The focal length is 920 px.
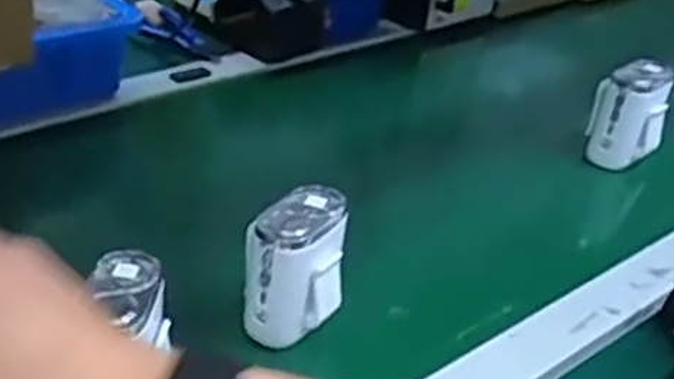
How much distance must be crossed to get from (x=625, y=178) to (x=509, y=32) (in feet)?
1.136

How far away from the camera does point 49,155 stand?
818 millimetres

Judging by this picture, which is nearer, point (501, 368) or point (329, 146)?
point (501, 368)

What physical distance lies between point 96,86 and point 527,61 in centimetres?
59.9

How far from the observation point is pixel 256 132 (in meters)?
0.914

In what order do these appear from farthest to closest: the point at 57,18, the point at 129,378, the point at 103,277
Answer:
the point at 57,18 > the point at 103,277 > the point at 129,378

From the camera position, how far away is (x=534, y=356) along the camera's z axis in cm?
59.9

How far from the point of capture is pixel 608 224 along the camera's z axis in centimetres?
90.1

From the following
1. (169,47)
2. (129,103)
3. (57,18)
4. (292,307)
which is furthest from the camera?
(169,47)

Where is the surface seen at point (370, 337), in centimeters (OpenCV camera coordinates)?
(2.1, 9.4, 58.3)

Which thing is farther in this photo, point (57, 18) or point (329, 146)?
point (329, 146)

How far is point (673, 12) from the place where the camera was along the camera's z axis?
1.407m

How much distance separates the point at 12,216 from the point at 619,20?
0.861m

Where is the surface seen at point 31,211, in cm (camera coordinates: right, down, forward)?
(-27.8, 2.0, 81.4)

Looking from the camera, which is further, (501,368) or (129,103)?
(129,103)

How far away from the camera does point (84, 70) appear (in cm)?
78.3

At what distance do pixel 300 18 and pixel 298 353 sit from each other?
503mm

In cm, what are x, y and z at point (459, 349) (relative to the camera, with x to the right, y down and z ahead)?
(7.8, 10.3, 60.2)

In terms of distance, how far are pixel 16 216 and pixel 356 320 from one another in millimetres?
379

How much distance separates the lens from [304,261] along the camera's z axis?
53.2cm

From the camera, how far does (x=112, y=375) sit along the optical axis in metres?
0.311

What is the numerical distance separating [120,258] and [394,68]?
597mm

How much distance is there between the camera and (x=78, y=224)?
846mm
